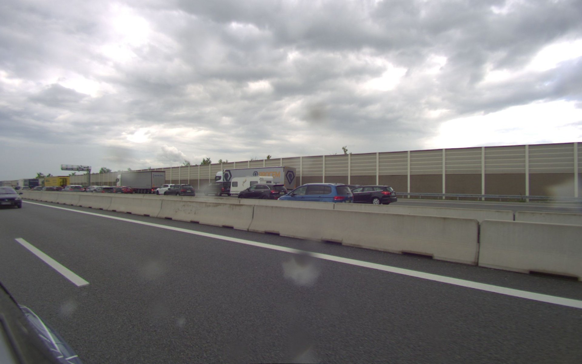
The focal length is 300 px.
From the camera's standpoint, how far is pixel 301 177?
47.2 metres

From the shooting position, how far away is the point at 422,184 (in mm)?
37868

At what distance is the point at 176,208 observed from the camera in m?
12.5

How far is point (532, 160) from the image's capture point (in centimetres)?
3235

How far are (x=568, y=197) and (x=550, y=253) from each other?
3425 centimetres

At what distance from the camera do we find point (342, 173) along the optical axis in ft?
143

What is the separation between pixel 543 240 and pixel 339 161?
39.5m

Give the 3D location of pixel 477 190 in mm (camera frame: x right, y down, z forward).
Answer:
(21961, 993, 34722)

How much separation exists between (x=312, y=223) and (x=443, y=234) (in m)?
3.09

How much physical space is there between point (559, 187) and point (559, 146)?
415cm

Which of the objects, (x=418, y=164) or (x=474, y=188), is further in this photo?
(x=418, y=164)

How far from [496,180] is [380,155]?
13276mm

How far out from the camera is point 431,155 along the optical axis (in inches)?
1480

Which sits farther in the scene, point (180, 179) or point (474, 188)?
point (180, 179)

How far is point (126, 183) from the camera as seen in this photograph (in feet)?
197

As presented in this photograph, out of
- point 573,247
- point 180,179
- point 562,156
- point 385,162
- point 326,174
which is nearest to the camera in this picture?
point 573,247

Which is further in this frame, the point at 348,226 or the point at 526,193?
the point at 526,193

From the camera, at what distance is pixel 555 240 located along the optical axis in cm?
473

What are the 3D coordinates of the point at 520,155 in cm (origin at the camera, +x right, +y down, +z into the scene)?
(2544, -267, 3297)

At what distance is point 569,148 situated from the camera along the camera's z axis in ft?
101

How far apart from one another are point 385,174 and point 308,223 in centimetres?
3497

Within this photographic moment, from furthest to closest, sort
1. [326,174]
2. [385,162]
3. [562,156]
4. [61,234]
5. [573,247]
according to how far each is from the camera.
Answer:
[326,174] → [385,162] → [562,156] → [61,234] → [573,247]

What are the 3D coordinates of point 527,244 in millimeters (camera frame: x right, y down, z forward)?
(3954, 1012, 4954)
